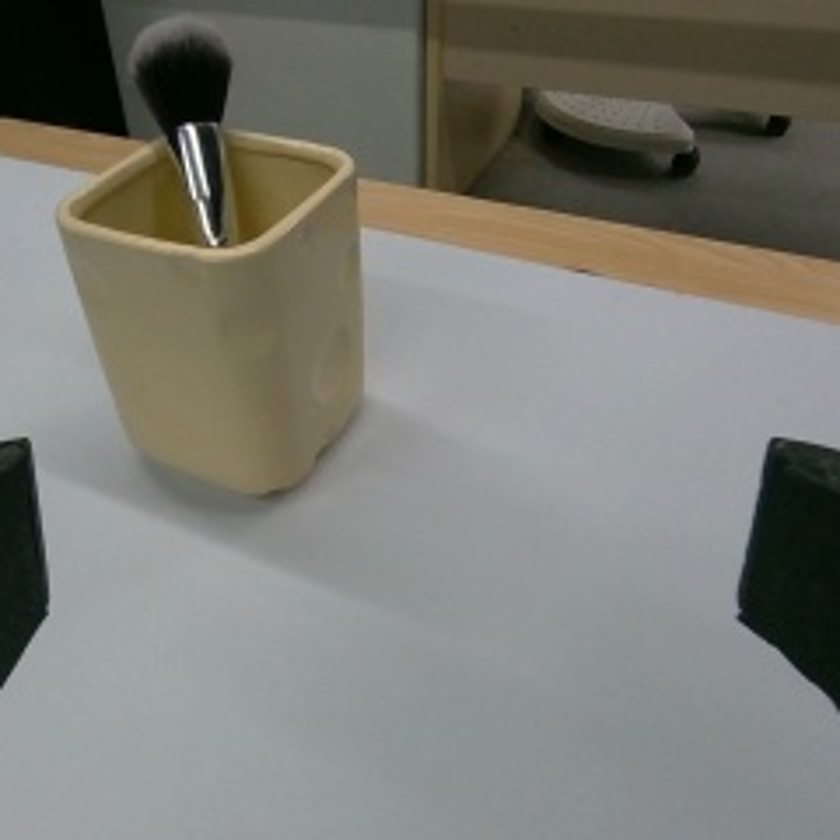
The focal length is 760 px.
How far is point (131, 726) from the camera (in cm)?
22.9
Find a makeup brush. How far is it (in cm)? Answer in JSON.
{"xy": [180, 54], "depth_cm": 25.6}
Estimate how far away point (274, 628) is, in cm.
25.0
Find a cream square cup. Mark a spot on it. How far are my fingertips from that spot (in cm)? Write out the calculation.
Where the fingertips would meet: at (384, 463), depth ≈ 11.2 cm
Cream square cup: at (225, 323), depth ≈ 22.9 cm
Ahead = object depth - fingertip depth = 22.9 - 11.2 = 11.7 cm
Right of the fingertips ≈ -3.8 cm
Down from the fingertips ≈ -3.5 cm
Distance = sqrt(ahead^2 + right^2 + down^2) = sqrt(11.7^2 + (-3.8)^2 + (-3.5)^2) = 12.8 cm
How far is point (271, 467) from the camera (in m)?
0.27
